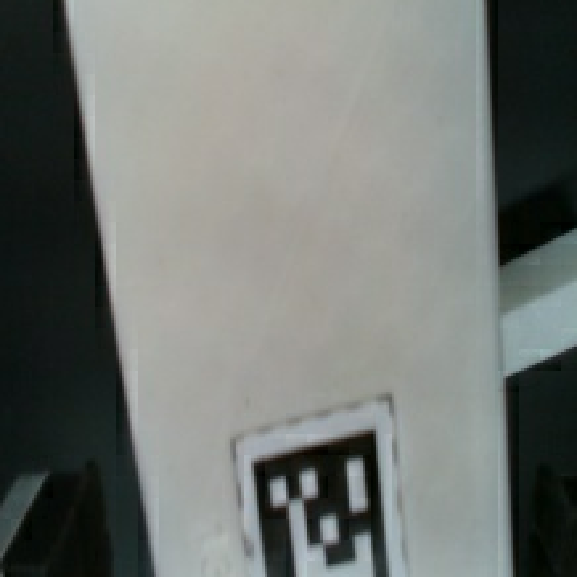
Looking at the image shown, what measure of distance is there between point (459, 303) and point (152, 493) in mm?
56

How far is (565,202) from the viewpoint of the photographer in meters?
0.221

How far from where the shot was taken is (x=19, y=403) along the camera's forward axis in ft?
0.949

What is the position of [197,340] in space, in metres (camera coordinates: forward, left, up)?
(0.068, 0.015, -0.005)

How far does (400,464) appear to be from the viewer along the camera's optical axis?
70 millimetres

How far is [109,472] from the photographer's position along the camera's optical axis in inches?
11.59

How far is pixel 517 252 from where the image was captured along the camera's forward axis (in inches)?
9.03

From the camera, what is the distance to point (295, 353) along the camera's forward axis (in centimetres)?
6.8

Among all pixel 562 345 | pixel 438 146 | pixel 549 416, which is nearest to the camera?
pixel 438 146

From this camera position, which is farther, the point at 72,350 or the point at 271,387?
the point at 72,350

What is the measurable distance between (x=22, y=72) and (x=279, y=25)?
23.7cm

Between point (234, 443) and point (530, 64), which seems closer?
point (234, 443)

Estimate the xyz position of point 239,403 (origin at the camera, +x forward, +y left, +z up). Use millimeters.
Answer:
(71, 8, -11)

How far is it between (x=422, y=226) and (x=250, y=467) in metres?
0.037

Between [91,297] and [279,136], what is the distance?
0.238 meters

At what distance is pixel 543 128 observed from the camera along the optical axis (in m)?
0.214

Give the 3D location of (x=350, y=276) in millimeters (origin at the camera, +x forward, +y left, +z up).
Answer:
(64, -10, 1)

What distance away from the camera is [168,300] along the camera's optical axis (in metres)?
0.064

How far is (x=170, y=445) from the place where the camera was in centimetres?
7.3

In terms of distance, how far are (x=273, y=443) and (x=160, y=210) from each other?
0.029 meters

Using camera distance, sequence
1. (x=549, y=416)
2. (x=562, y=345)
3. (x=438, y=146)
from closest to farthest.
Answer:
(x=438, y=146), (x=562, y=345), (x=549, y=416)

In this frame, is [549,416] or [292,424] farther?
[549,416]

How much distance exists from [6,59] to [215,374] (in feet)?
0.771
